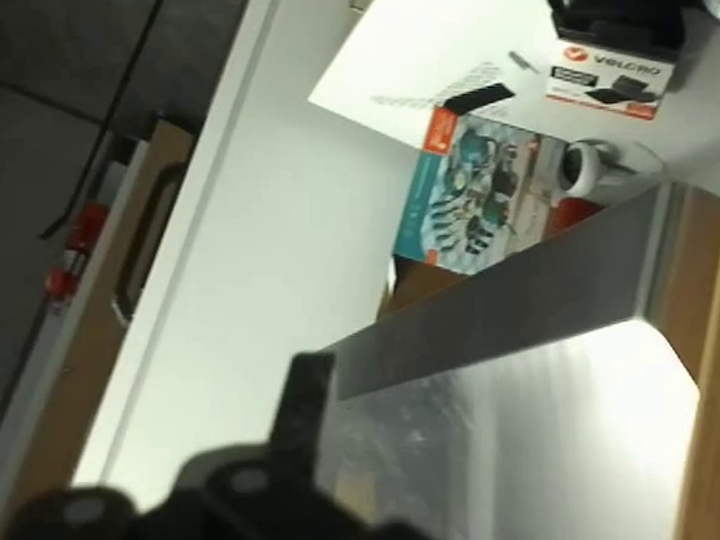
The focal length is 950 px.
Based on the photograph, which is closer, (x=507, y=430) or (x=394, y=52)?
(x=507, y=430)

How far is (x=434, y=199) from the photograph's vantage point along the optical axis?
1617mm

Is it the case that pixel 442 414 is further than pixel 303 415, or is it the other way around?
pixel 442 414

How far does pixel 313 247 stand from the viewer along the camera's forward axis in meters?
1.829

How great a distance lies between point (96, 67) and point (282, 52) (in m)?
2.332

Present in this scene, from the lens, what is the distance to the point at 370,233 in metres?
1.842

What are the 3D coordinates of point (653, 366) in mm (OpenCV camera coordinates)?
(143, 47, 457)

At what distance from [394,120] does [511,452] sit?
1194 mm

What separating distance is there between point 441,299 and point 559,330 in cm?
21.8

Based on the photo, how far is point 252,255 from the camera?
71.56 inches

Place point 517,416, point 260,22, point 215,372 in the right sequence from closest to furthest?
1. point 517,416
2. point 215,372
3. point 260,22

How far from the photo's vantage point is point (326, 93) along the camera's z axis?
1726mm

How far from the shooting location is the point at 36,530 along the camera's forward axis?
10.7cm

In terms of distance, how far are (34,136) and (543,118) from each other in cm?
363.7

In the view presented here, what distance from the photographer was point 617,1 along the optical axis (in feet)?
3.896

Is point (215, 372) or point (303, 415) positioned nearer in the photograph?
point (303, 415)

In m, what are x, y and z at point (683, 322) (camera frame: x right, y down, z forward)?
(0.153, 0.025, 0.444)

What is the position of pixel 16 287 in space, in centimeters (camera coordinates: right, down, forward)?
(-159.0, 8.0, 446.8)

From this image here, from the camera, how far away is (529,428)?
59.2cm

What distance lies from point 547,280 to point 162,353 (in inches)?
50.42

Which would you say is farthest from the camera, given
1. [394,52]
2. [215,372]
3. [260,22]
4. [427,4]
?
[260,22]

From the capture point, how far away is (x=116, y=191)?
4417 millimetres

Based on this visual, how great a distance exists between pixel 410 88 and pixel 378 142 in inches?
10.98
